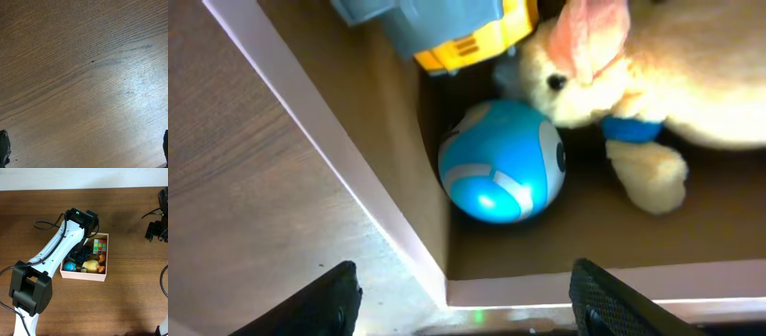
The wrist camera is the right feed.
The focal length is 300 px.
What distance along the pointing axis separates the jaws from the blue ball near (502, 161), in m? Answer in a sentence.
The gripper's remaining advance to be level with the blue ball near (502, 161) is 0.040 m.
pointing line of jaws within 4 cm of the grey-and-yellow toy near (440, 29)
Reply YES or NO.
NO
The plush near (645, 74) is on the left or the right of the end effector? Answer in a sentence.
For alignment with the plush near (645, 74), the direction of travel is right.
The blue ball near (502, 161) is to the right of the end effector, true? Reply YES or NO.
YES
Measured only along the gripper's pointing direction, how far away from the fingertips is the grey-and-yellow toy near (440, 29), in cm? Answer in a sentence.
The gripper's remaining advance to be level with the grey-and-yellow toy near (440, 29) is 2.8 cm.
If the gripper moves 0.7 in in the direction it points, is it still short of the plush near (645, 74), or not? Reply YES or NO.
YES
